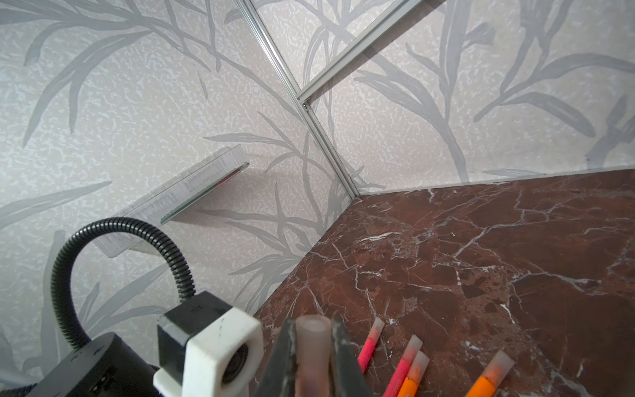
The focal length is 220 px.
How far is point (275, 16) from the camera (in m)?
0.666
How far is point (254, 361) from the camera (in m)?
0.120
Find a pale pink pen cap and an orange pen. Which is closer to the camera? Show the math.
Pale pink pen cap: pixel (497, 370), depth ≈ 24.2 cm
Orange pen: pixel (420, 364), depth ≈ 28.9 cm
Depths: 24.2 < 28.9
Answer: pale pink pen cap
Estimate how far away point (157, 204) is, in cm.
49.6
